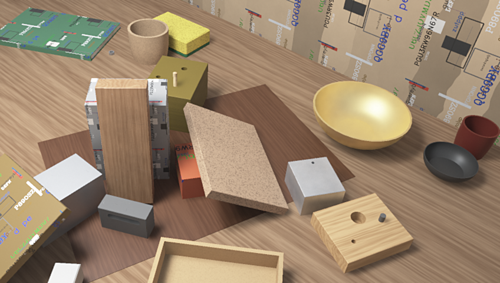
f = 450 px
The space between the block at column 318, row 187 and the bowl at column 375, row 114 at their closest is 5 centimetres.
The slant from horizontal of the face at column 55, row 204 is 23°.
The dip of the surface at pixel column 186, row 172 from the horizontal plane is 0°.
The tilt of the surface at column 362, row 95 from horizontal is 60°.
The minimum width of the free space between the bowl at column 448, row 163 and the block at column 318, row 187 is 16 centimetres.
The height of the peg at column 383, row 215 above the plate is 1 centimetre.
